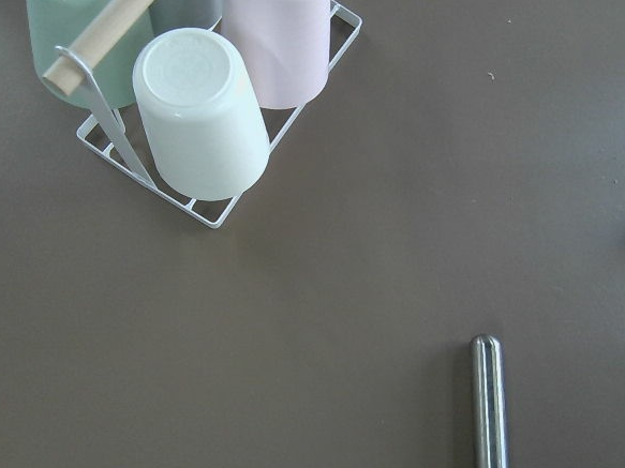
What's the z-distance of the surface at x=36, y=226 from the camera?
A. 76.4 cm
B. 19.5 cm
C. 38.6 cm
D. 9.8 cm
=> C
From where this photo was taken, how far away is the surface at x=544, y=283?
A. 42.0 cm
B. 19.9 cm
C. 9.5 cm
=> A
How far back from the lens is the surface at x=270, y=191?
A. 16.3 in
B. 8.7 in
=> A
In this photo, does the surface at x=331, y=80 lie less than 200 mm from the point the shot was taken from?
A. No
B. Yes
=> A
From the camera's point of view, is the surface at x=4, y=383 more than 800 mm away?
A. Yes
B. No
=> B
